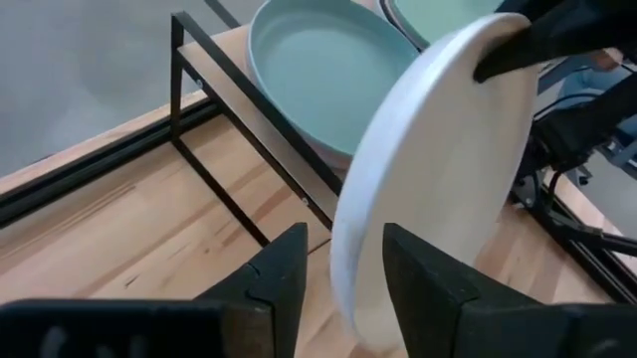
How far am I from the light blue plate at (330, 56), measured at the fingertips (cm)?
~23.0 centimetres.

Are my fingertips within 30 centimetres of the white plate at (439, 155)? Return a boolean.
True

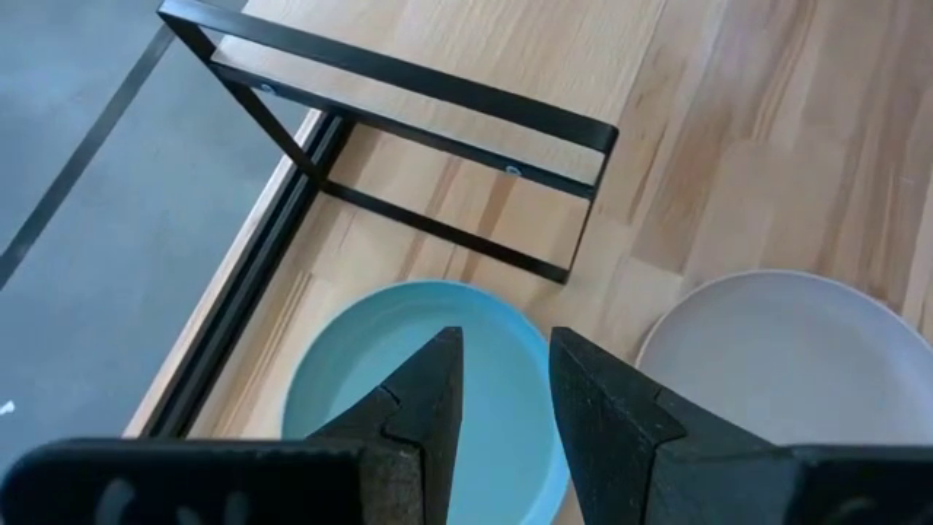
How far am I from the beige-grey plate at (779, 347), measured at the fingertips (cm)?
~27.4 centimetres.

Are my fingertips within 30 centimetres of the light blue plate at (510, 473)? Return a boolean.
True

